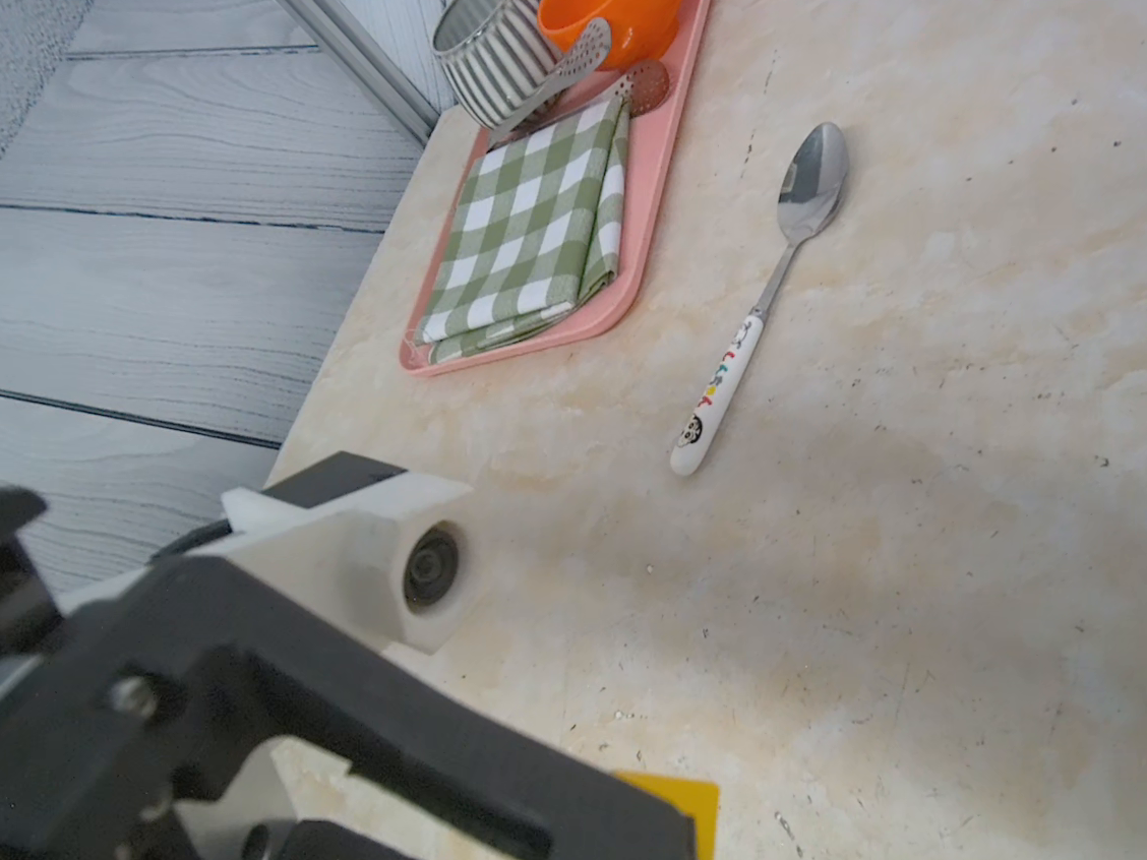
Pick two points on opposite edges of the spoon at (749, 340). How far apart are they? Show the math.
Physical size: about 17.1 cm
Edge pixels: (700, 464), (836, 126)
Apparent size = sqrt((836 - 700)^2 + (464 - 126)^2) = 364 px
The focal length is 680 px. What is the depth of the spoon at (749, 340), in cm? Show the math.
Depth = focal length * physical size / apparent size = 680 * 17.1 / 364 = 31.9 cm
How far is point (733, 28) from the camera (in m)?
0.449
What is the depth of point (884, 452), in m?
0.278
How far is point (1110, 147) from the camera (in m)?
0.276
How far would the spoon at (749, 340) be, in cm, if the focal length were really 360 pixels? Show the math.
Depth = focal length * physical size / apparent size = 360 * 17.1 / 364 = 16.9 cm
